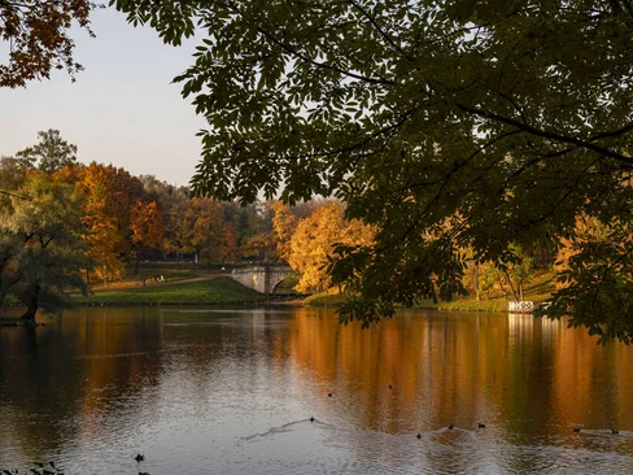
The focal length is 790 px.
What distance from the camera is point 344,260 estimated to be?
407 inches

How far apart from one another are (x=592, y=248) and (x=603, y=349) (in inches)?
1226

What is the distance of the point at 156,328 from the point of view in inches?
2084

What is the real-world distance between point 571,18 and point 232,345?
118 feet

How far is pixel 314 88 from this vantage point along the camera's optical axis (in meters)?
10.3

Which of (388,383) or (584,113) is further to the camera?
(388,383)

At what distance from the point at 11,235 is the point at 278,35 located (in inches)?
1831

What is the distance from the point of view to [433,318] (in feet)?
205

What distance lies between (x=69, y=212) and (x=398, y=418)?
3677 cm

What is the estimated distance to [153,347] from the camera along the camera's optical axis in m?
42.2

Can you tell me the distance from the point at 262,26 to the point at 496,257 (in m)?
4.04

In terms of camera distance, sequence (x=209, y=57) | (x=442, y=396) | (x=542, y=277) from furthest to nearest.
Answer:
(x=542, y=277) → (x=442, y=396) → (x=209, y=57)

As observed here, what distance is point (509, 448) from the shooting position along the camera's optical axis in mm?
20742

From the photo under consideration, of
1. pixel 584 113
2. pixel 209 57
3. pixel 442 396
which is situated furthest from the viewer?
pixel 442 396

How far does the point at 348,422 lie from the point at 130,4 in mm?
16924

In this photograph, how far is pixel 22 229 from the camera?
52280mm

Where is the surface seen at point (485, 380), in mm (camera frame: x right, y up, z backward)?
(6653, -5635, -31215)

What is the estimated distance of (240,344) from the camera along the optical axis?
1725 inches

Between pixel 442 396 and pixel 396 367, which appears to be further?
pixel 396 367

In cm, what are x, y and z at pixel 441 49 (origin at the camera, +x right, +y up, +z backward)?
(154, 231, -979)

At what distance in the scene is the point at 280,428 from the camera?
910 inches

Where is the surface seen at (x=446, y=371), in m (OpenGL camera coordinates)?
(5.53, -5.70, -33.69)

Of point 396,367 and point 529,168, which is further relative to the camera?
point 396,367
